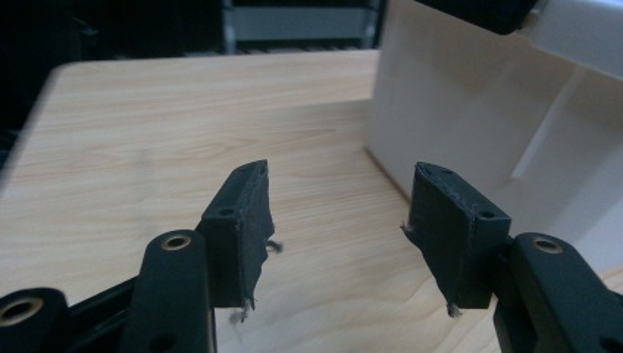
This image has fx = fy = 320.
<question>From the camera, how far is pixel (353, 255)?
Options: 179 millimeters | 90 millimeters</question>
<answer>179 millimeters</answer>
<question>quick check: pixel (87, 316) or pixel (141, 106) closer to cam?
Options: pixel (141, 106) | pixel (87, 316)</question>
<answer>pixel (87, 316)</answer>
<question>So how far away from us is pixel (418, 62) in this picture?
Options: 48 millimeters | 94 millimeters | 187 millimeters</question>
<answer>187 millimeters</answer>
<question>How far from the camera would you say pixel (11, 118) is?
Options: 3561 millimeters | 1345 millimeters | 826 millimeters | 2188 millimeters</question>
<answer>826 millimeters</answer>
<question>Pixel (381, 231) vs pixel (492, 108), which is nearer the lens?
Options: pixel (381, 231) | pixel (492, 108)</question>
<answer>pixel (492, 108)</answer>
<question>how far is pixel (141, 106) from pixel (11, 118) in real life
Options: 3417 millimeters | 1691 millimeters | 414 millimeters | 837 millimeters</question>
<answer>837 millimeters</answer>
